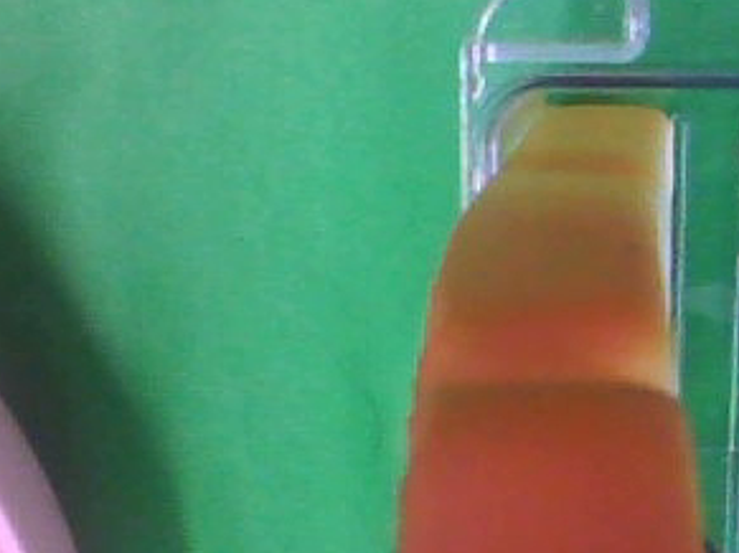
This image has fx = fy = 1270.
What's the depth of the spot at pixel (300,412) in this frame (inches)? Just the number. 8.4
What's the depth of the spot at pixel (666,115) in this frame (inches)? Just the number. 7.6
What's the depth of the spot at pixel (186,82) in this frame (inches)? Just the number. 8.0
